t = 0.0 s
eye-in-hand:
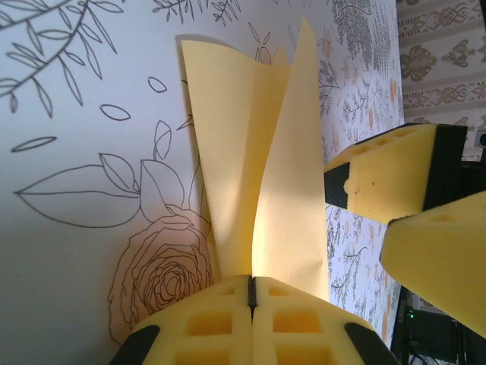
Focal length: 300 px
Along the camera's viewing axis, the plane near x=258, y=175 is 4.4 inches out.
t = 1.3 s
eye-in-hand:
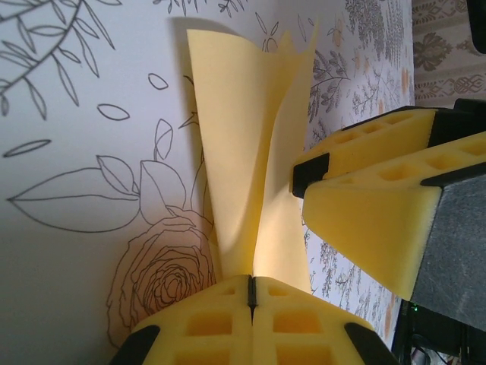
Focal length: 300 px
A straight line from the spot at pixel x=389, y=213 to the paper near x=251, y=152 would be 1.9 inches long.
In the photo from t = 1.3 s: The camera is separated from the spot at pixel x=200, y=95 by 3.4 inches.
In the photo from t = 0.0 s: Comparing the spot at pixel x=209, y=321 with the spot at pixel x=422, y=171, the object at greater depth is the spot at pixel x=422, y=171.
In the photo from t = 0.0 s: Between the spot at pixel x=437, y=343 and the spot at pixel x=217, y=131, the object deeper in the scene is the spot at pixel x=437, y=343.
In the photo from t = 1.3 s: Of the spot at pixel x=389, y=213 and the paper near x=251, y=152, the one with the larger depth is the paper near x=251, y=152.
